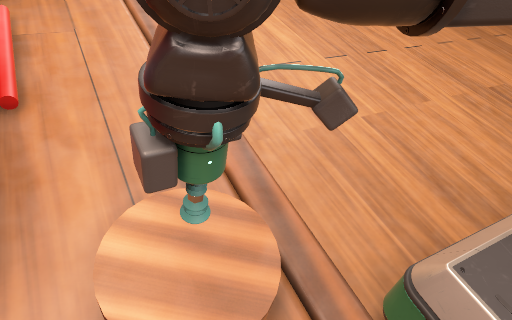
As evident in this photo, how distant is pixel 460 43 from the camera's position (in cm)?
212.7

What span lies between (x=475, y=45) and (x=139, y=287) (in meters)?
2.457

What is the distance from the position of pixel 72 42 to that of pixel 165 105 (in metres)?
0.612

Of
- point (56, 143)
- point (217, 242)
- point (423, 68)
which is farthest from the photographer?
point (423, 68)

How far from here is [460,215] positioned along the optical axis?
108.5cm

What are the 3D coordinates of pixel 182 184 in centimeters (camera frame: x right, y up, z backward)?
(-9.6, -3.2, -45.9)

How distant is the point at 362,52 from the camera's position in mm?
1828

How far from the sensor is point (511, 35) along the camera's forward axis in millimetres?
2372

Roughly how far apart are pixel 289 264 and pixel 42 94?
455mm

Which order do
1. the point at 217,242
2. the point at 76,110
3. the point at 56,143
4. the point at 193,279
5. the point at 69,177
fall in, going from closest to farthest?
the point at 193,279 < the point at 217,242 < the point at 69,177 < the point at 56,143 < the point at 76,110

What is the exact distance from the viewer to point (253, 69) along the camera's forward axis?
0.170m

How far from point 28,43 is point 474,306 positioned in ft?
2.999

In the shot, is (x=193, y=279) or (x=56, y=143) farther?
(x=56, y=143)

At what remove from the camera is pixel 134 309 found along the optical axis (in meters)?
0.305

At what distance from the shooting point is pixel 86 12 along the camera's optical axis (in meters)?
0.769

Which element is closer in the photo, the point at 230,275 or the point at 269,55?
the point at 230,275

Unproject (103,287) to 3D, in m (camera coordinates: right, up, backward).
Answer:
(-0.136, -0.114, -0.314)

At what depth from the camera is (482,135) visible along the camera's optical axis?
1.429 m

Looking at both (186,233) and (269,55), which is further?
(269,55)

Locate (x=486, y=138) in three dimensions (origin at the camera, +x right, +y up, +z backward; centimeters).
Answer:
(92.6, 8.6, -141.7)

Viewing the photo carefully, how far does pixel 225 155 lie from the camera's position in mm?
236

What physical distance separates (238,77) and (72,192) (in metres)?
0.342

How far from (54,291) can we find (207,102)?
279 millimetres
